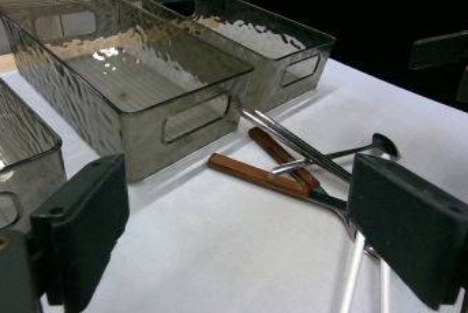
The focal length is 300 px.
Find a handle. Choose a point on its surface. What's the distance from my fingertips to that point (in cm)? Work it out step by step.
Where the fingertips would meet: pixel (242, 166), depth ≈ 11.2 cm
Handle: pixel (224, 164), depth ≈ 28.2 cm
Ahead = object depth - fingertip depth = 28.2 - 11.2 = 17.0 cm
Right of the fingertips ≈ -0.1 cm
Down from the fingertips ≈ 0.9 cm
Total distance = sqrt(ahead^2 + right^2 + down^2) = sqrt(17.0^2 + (-0.1)^2 + 0.9^2) = 17.0 cm
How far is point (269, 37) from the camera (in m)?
0.484
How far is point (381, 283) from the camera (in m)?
0.220
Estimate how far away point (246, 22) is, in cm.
50.8
